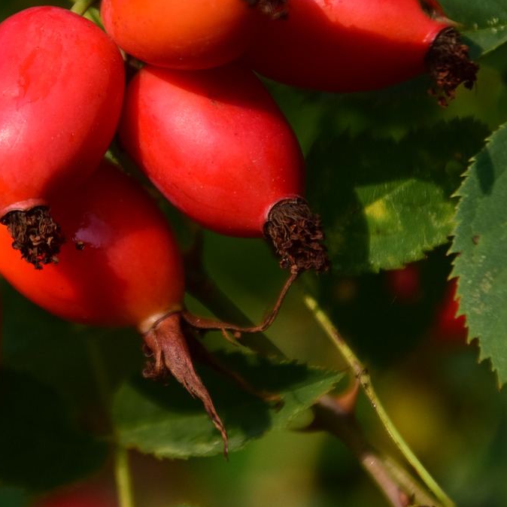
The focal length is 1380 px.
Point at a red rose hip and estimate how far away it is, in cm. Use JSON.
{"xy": [37, 120], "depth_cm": 9.6}
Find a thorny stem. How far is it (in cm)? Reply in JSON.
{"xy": [349, 426], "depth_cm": 11.6}
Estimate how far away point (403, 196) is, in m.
0.11
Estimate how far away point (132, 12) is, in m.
0.10
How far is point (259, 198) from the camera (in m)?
0.10
